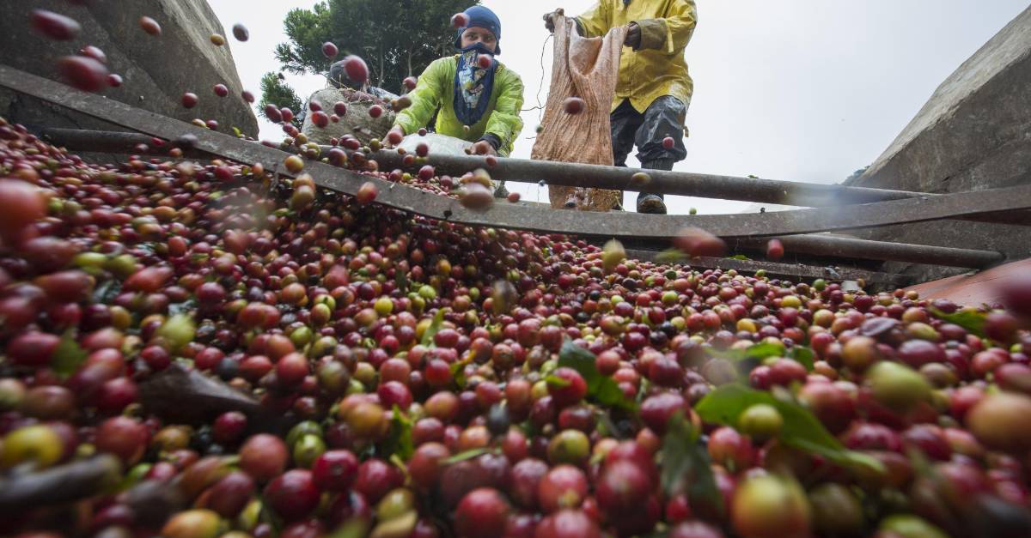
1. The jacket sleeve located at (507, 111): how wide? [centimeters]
16.6 cm.
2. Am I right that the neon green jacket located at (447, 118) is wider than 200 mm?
Yes.
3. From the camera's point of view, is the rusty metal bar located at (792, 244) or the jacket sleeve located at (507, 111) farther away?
The jacket sleeve.
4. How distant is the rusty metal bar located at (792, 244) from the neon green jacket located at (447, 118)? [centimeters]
235.8 cm.
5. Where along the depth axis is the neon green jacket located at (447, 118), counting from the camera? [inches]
145.5 in.
